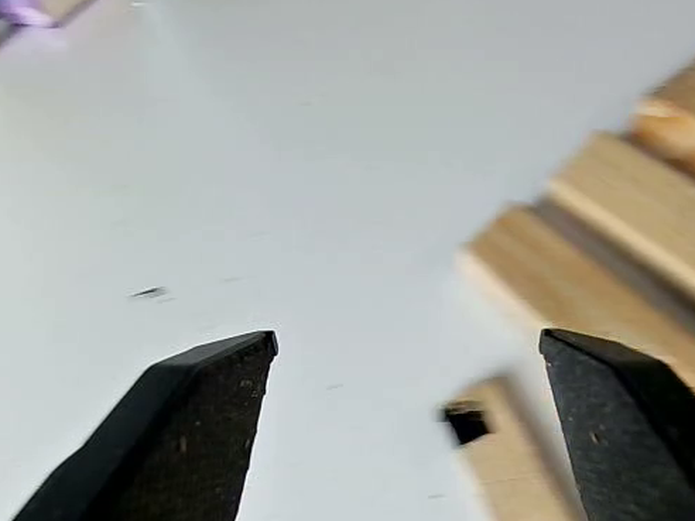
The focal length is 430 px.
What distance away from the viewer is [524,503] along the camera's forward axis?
0.135 meters

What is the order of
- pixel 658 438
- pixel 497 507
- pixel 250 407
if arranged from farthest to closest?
pixel 497 507 → pixel 250 407 → pixel 658 438

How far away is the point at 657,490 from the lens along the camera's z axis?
51 mm

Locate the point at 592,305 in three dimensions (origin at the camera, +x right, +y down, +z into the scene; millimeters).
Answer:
(96, 17, 158)

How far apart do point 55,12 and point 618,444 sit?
0.618 m

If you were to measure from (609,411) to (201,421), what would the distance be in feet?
0.216

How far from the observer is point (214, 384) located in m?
0.073

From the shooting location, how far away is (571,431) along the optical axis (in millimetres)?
78

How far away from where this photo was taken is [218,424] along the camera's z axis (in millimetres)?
73

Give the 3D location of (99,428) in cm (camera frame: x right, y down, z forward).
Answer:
(-3.4, 2.3, 6.1)

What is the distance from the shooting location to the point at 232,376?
80mm

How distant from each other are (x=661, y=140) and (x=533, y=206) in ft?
0.208

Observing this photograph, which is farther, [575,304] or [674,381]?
[575,304]

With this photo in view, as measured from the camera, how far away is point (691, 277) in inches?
5.94

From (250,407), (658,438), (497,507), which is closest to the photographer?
(658,438)

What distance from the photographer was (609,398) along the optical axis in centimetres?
6.3

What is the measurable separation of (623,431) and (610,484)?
0.011 metres

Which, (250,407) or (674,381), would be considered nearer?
(674,381)

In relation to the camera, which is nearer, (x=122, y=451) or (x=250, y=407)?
(x=122, y=451)

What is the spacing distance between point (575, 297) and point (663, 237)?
0.042 metres

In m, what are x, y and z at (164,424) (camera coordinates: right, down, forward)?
(-0.025, 0.023, 0.060)

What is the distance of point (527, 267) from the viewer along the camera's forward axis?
177 millimetres

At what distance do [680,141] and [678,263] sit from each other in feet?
0.228
